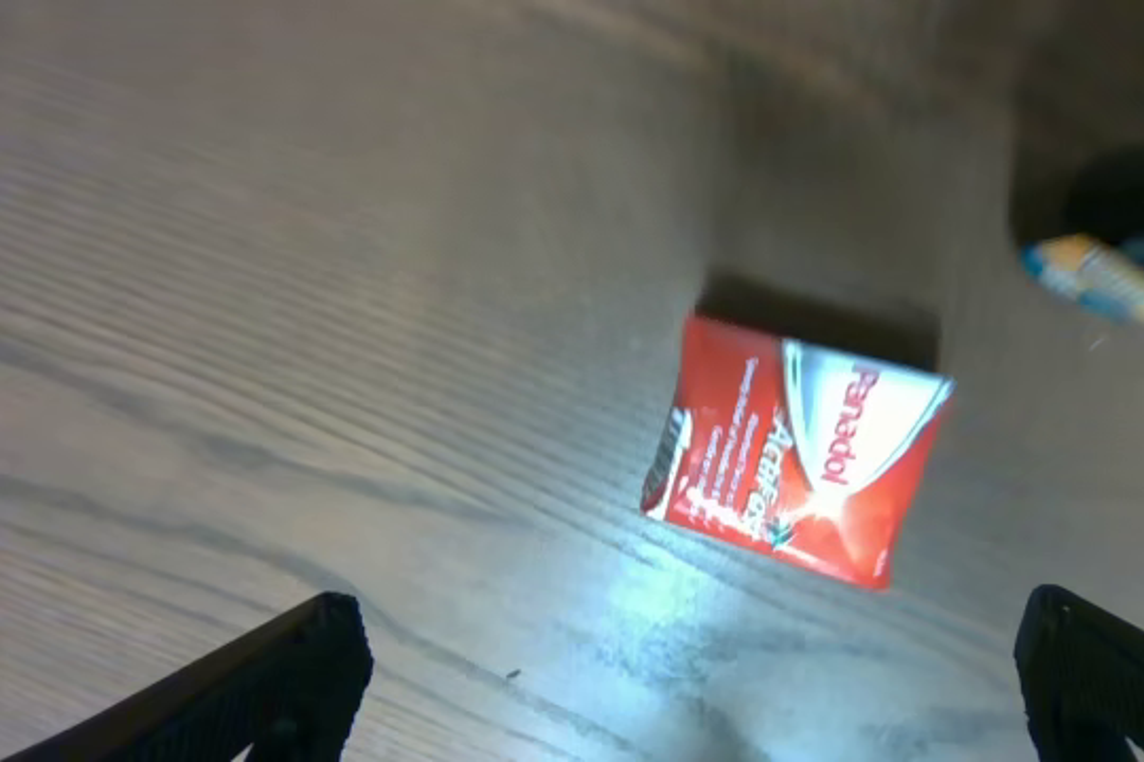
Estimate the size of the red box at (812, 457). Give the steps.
Actual size ≈ 8.0 cm
Edge pixels: (668, 420), (916, 485)
Size in pixels = √((916 − 668)² + (485 − 420)²) = 256 px
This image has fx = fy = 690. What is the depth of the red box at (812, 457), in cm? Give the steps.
Distance = focal length × actual size ÷ size in pixels = 690 × 8.0 ÷ 256 = 21.6 cm
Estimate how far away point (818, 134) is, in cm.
23.5
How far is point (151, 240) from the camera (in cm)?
28.2
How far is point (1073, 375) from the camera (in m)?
0.23
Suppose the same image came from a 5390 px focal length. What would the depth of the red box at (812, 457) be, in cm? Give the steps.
Distance = focal length × actual size ÷ size in pixels = 5390 × 8.0 ÷ 256 = 168.4 cm
